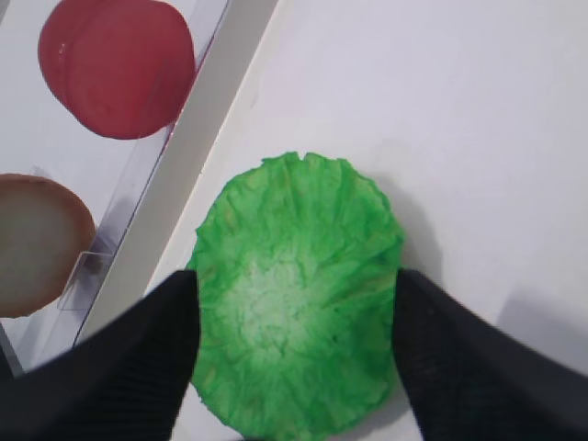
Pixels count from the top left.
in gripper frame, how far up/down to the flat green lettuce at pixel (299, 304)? Down by 3.7cm.
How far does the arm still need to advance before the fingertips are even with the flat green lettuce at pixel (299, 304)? Roughly 5.2cm.
